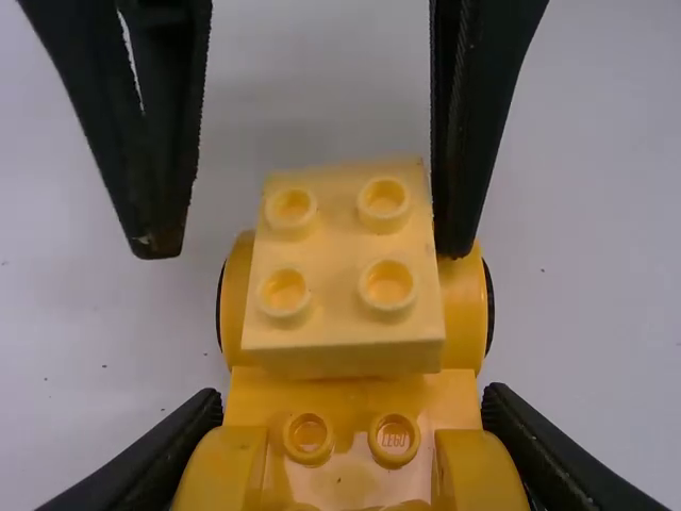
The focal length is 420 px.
the paler yellow block at x=346, y=272 how wide

3.2 centimetres

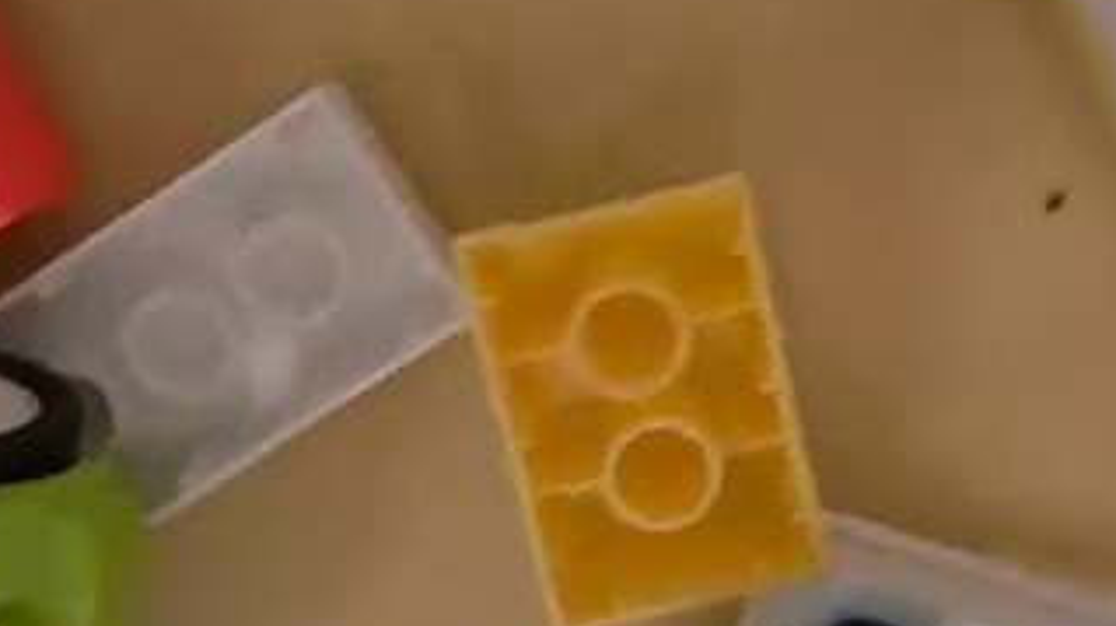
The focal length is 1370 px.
the small yellow plastic brick at x=645, y=403 how wide

3.1 centimetres

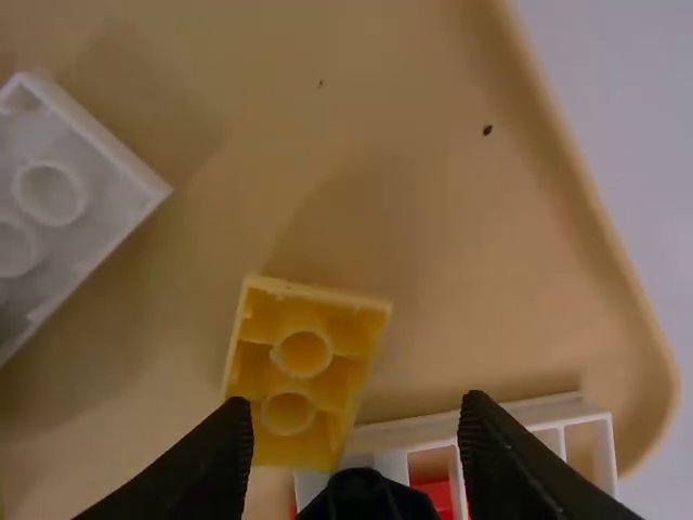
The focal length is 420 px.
the upturned yellow block at x=311, y=386 how wide

3.2 centimetres

